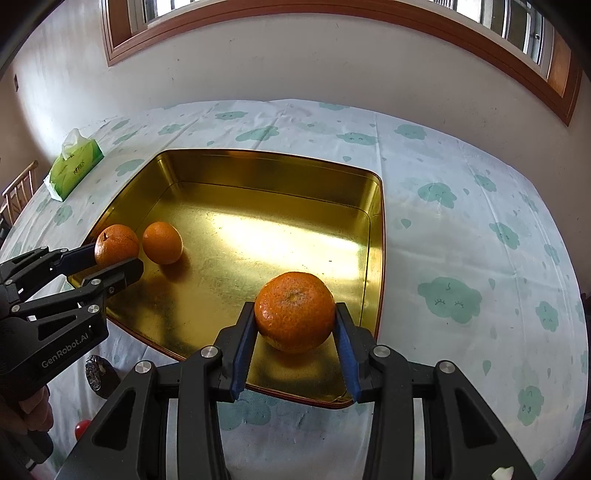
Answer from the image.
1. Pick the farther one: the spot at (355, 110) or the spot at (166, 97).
The spot at (166, 97).
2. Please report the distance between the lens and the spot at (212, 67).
0.452 metres.
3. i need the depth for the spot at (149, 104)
0.567 metres.
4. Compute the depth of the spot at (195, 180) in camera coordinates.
0.238 metres.
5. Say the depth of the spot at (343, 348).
0.091 metres.
